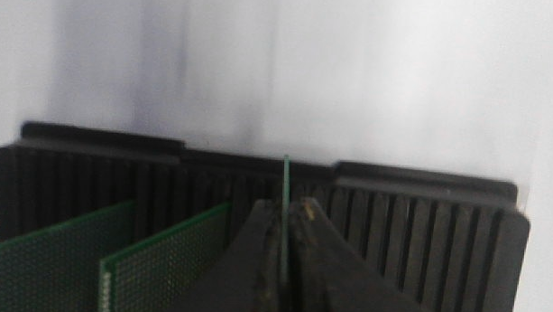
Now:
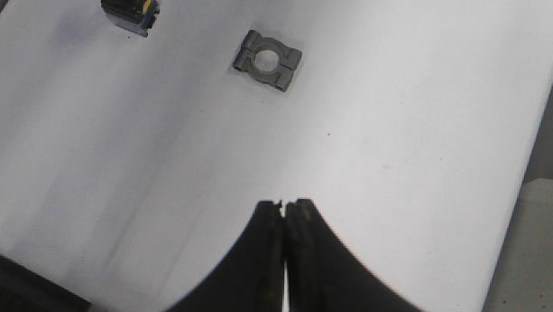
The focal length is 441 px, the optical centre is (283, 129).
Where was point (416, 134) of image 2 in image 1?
out of view
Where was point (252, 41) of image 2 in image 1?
out of view
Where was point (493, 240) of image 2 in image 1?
out of view
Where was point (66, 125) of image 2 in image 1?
out of view
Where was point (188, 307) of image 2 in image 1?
on the gripper
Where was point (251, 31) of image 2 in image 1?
out of view
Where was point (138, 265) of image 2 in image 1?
[229, 73]
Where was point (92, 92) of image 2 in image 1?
out of view
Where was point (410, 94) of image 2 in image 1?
out of view
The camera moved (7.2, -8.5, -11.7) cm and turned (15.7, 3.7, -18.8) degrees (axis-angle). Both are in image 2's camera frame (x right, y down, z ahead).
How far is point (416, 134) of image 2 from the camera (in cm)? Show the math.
In image 1: out of view, so can't triangulate
Estimated depth: about 38.8 cm
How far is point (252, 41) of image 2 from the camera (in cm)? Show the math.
In image 1: out of view, so can't triangulate
Estimated depth: about 39.6 cm
